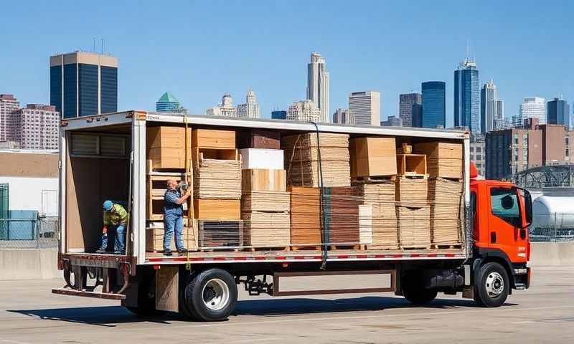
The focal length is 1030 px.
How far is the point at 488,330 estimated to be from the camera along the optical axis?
1636cm

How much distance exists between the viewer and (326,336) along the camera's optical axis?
15375 mm

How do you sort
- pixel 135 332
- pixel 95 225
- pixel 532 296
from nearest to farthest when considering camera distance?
1. pixel 135 332
2. pixel 95 225
3. pixel 532 296

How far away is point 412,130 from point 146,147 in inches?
218

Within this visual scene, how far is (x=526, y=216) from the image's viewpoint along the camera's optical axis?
21.4 meters

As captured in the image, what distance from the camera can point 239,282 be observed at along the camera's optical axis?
1803 centimetres

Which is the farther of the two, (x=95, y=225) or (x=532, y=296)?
(x=532, y=296)

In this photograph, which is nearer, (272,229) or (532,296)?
(272,229)

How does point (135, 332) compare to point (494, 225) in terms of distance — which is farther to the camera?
point (494, 225)

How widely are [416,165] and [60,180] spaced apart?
6.87 meters

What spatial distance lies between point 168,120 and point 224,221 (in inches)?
80.1

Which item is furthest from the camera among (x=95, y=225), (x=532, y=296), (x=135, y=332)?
(x=532, y=296)

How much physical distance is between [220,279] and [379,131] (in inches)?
171

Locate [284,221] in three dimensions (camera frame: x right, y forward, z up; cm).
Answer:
(-4, 1806, -88)

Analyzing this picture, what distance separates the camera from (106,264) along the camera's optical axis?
16875 mm

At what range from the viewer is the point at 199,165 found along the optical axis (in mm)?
17141

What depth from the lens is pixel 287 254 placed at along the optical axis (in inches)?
707

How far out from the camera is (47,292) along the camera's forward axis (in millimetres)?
24688

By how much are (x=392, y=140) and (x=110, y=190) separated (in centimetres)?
531

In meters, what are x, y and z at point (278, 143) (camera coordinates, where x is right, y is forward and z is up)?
(-0.15, 18.20, 0.50)

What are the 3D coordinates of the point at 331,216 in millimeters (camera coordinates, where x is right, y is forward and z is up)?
(815, 18672, -815)

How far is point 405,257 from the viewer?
1941 centimetres

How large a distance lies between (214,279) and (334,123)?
3730mm
